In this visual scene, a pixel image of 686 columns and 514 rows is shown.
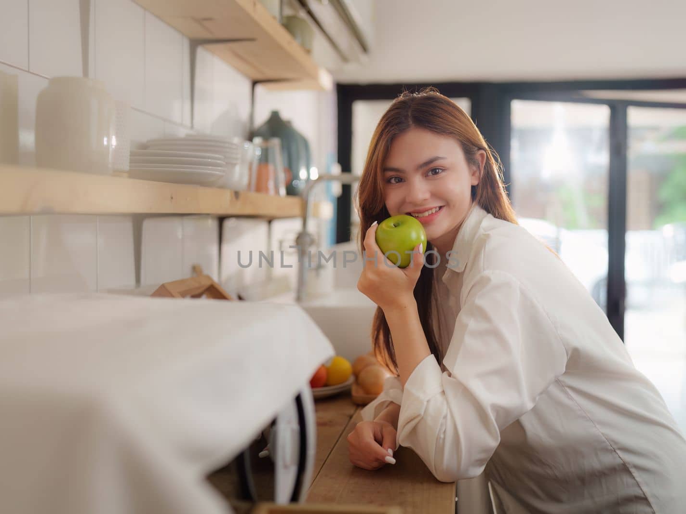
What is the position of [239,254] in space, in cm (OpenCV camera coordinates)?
(-34, -1, 191)

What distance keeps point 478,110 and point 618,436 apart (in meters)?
2.29

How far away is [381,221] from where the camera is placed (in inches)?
56.1

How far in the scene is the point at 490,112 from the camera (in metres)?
3.05

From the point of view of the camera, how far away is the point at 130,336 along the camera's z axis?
20.0 inches

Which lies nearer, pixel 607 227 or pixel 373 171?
pixel 373 171

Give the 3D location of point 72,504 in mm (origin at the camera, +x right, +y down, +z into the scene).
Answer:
(-169, 155, 364)

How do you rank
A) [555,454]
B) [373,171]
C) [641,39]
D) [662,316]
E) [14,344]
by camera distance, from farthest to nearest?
[662,316] > [641,39] > [373,171] > [555,454] > [14,344]

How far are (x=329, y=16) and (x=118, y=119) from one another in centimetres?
130

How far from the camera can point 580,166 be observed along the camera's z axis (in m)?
3.14

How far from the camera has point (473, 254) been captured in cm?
109

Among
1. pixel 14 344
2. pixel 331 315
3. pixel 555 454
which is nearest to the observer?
pixel 14 344

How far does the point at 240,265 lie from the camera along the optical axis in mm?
1919

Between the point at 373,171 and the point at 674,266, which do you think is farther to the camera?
the point at 674,266

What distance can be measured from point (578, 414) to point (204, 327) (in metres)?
0.79

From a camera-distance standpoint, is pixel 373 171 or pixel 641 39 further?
pixel 641 39

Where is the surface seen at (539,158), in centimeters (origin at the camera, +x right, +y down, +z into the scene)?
(107, -54, 315)

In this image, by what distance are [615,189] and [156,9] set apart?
2.56 meters

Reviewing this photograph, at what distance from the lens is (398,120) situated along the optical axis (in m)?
1.28

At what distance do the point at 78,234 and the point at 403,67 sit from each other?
235cm

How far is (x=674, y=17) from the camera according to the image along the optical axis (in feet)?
9.30

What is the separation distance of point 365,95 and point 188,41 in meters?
1.80

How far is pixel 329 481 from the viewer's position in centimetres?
96
